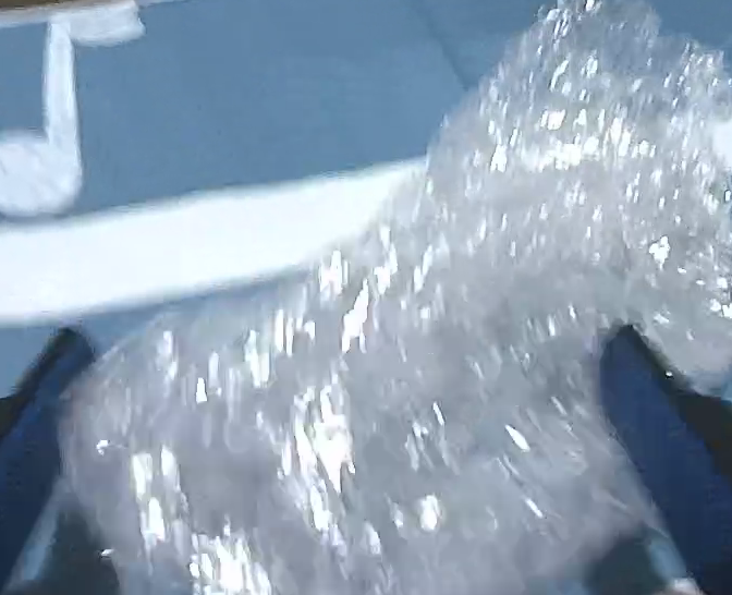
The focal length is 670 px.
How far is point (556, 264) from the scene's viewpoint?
0.438ft

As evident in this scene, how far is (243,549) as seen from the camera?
0.114 metres

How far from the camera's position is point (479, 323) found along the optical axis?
0.435 feet

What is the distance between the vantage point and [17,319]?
14.7 cm

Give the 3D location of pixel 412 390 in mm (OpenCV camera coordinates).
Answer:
(9, 18, 128)

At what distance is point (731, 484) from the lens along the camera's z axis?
0.076 m

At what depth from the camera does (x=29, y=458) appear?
0.089m

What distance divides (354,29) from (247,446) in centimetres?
15.6

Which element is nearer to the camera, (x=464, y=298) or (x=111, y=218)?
(x=464, y=298)

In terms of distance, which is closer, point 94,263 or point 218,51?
point 94,263

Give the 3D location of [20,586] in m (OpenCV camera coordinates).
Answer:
(-0.068, 0.063, 0.115)

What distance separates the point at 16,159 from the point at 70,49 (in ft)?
0.169

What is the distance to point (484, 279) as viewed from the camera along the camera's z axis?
0.442 ft

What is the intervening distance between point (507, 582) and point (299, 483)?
0.145 feet

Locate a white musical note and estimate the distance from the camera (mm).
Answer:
(51, 134), 179 mm

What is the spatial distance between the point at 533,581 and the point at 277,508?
52mm

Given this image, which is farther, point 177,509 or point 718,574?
point 177,509

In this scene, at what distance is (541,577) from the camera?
0.402ft
